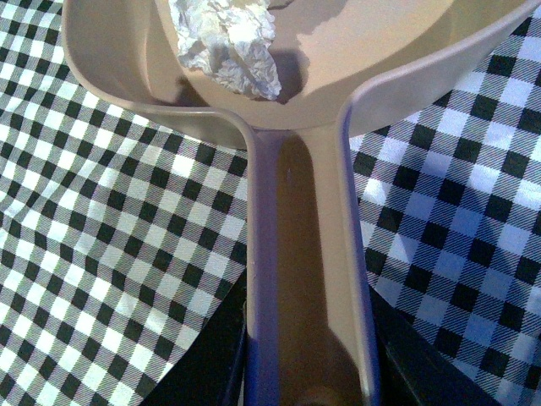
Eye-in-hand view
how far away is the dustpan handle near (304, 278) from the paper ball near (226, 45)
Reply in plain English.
Close to 4.8 inches.
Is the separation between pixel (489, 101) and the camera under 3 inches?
No
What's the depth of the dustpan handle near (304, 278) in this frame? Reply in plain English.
That's 3.5 inches.
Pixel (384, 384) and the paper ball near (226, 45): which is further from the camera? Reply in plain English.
The paper ball near (226, 45), by depth.
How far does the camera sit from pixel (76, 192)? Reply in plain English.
Somewhere near 7.7 inches.
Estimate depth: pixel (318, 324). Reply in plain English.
Its depth is about 3.3 inches.
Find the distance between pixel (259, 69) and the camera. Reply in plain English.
That's 6.5 inches.
